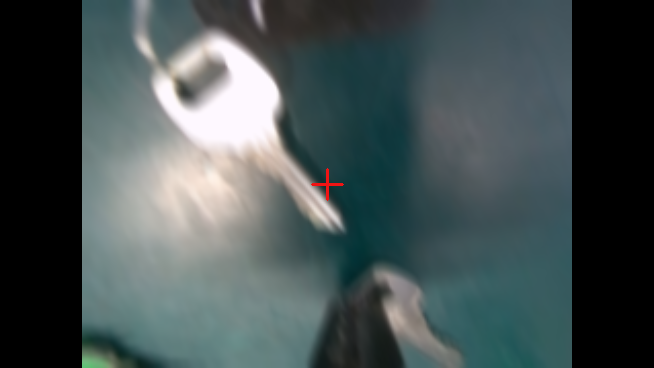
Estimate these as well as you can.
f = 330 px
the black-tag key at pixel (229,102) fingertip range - 6.8 cm
